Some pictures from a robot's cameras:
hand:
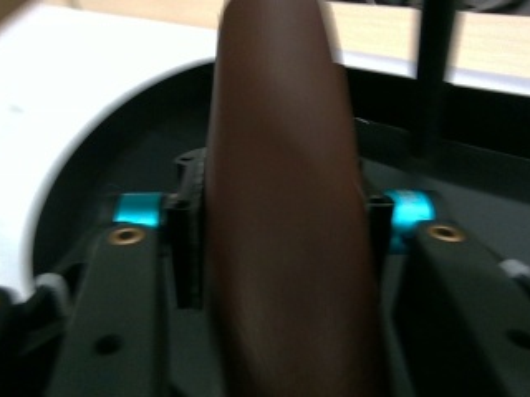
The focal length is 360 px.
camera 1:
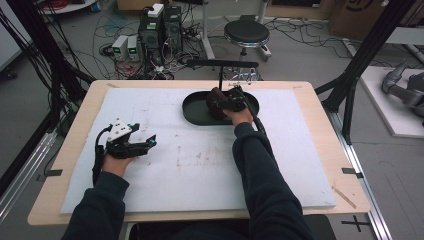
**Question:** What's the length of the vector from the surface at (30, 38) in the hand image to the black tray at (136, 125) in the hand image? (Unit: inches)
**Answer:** 11.4 in

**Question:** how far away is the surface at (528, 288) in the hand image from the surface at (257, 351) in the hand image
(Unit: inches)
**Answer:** 2.0 in

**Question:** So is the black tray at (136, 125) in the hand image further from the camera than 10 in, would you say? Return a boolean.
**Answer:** false

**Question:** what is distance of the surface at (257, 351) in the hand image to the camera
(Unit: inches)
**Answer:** 2.6 in

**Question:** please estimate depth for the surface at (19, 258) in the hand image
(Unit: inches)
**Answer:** 7.4 in

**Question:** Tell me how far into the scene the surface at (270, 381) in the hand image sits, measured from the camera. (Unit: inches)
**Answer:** 2.6 in

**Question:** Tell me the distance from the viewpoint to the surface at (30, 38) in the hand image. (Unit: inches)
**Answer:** 14.8 in

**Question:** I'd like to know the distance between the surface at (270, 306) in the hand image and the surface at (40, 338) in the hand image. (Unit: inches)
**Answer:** 1.6 in

